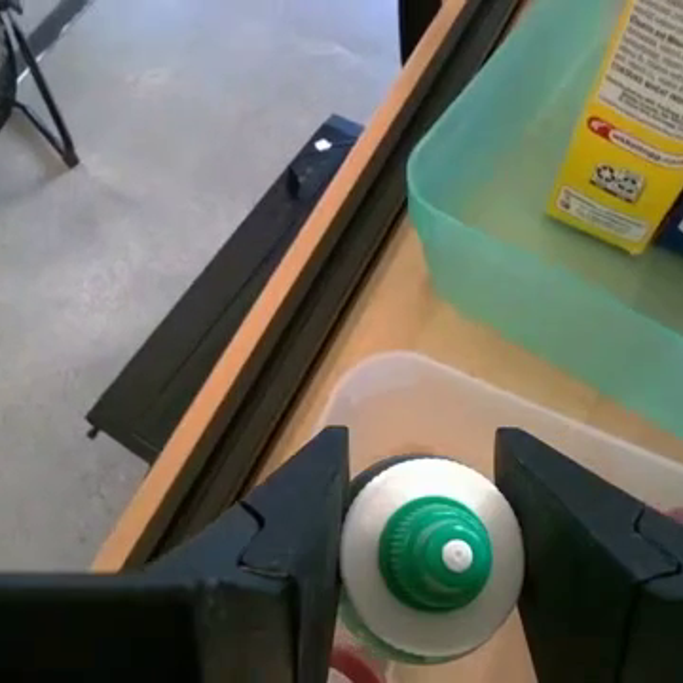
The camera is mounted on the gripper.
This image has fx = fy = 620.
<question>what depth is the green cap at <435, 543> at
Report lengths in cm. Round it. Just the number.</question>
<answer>8</answer>
